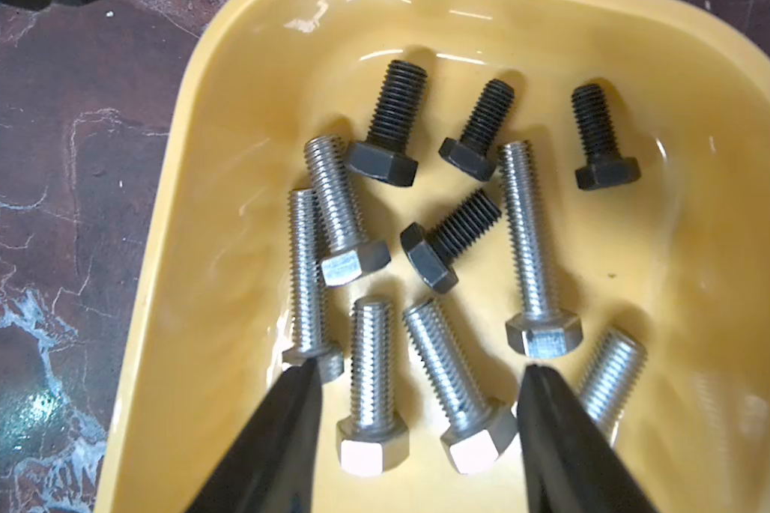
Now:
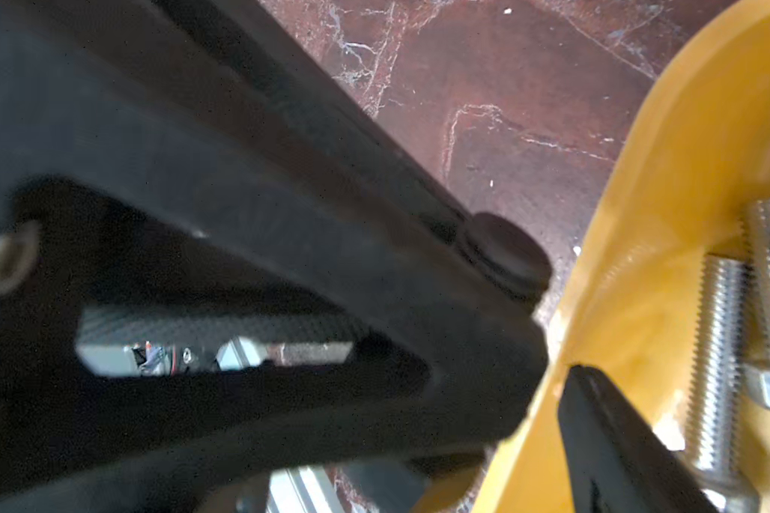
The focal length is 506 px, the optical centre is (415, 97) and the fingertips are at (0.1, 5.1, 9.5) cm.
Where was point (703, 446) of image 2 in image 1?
[304, 334]
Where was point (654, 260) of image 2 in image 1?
[254, 203]
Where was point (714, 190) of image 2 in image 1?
[281, 139]
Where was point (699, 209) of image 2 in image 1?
[276, 156]
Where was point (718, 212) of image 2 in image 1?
[291, 156]
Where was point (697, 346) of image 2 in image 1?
[292, 263]
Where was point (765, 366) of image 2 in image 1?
[328, 257]
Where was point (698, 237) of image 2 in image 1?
[282, 179]
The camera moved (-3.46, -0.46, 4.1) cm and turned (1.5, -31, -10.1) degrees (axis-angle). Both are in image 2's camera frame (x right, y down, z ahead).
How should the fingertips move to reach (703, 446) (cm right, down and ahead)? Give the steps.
Same point in image 1: (304, 334)
Lens distortion: small
With the camera's turn undone = (304, 334) rotated by (-1.5, 31, 10.1) degrees = (541, 354)
Parallax in x = 541 − 703 = -162 px
Pixels from centre = 541 − 415 = 126 px
Depth = (focal length × move right − pixels from centre × move ahead) ÷ parallax = (506 × (-3.46) − 126 × 4.1) ÷ (-162) = (-1750.76 − 516.6) ÷ (-162) = -2267.36 ÷ (-162) = 14.0 cm
Right of the camera ≈ 8.0 cm
Down from the camera ≈ 9.0 cm
Offset = (right, down, depth) − fingertips = (8.0, 9.0, 14.0) − (0.1, 5.1, 9.5) = (7.9, 3.9, 4.5) cm
Between the fingers? no
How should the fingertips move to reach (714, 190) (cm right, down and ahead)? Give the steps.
Same point in image 1: (281, 139)
Lens distortion: small
With the camera's turn undone = (281, 139) rotated by (-1.5, 31, 10.1) degrees = (554, 153)
Parallax in x = 554 − 714 = -160 px
Pixels from centre = 554 − 415 = 139 px
Depth = (focal length × move right − pixels from centre × move ahead) ÷ parallax = (506 × (-3.46) − 139 × 4.1) ÷ (-160) = (-1750.76 − 569.9) ÷ (-160) = -2320.66 ÷ (-160) = 14.5 cm
Right of the camera ≈ 8.6 cm
Down from the camera ≈ 2.5 cm
Offset = (right, down, depth) − fingertips = (8.6, 2.5, 14.5) − (0.1, 5.1, 9.5) = (8.5, -2.6, 5.0) cm
Between the fingers? no
